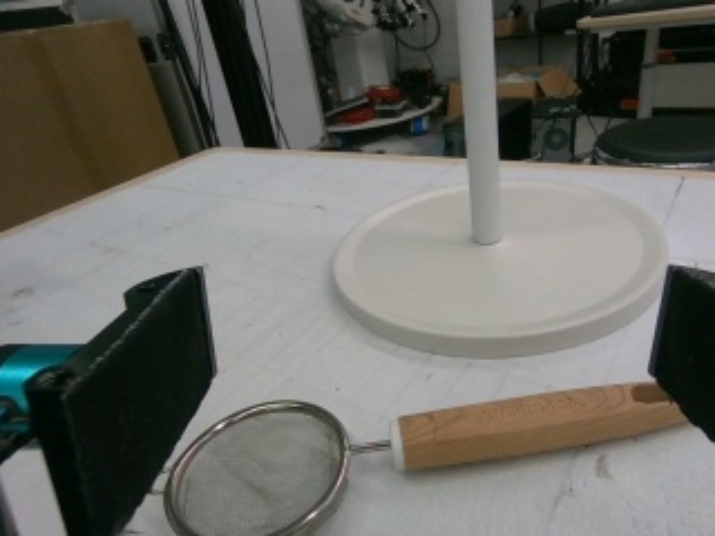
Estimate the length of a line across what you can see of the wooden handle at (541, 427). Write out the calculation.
Actual span ≈ 1.9 cm
Edge pixels: (537, 397), (545, 450)
Span in the image = √((545 − 537)² + (450 − 397)²) = 54 px
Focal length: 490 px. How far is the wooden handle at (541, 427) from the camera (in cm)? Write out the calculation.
Depth = focal length × actual span ÷ span in the image = 490 × 1.9 ÷ 54 = 17.2 cm
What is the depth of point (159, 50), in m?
1.994
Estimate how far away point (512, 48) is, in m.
2.891
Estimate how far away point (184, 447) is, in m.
0.217
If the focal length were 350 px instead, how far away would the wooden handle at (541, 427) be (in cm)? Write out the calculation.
Depth = focal length × actual span ÷ span in the image = 350 × 1.9 ÷ 54 = 12.3 cm
